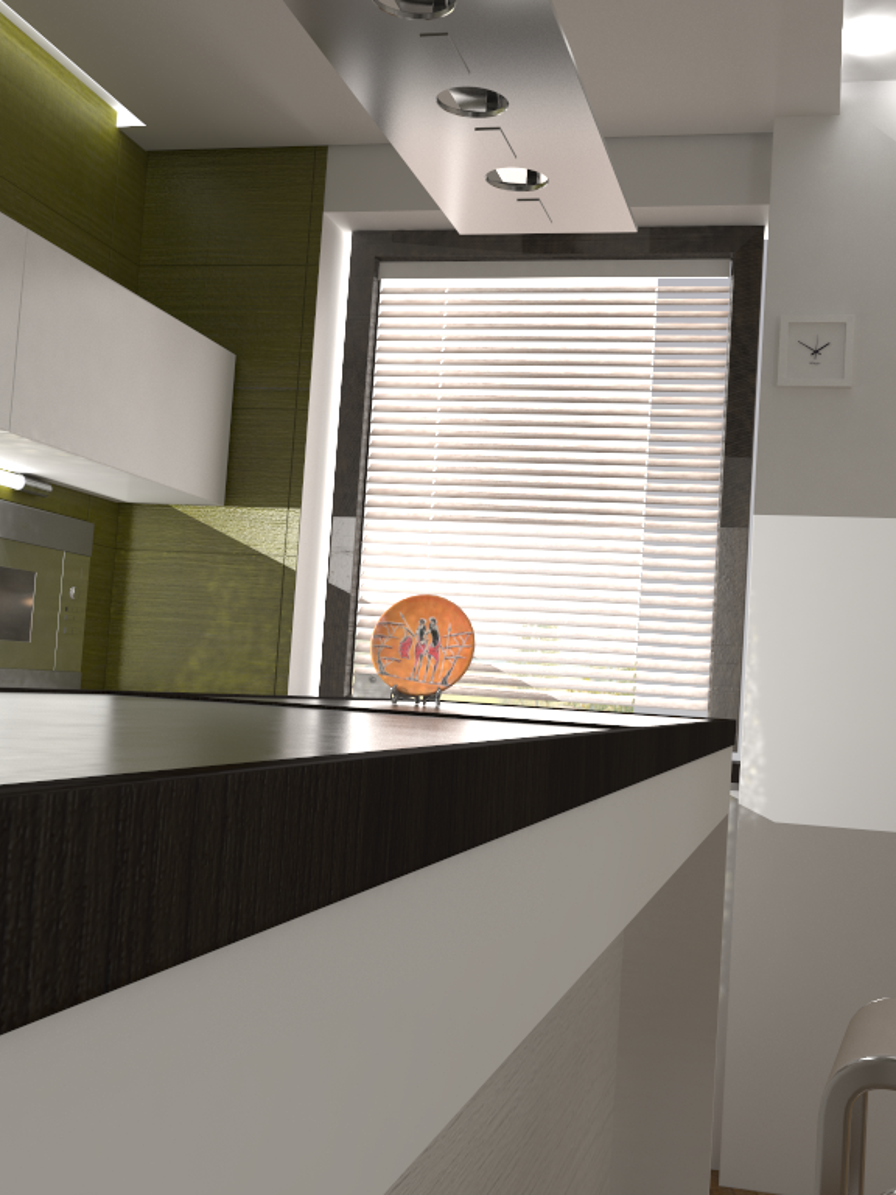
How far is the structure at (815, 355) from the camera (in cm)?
344.3
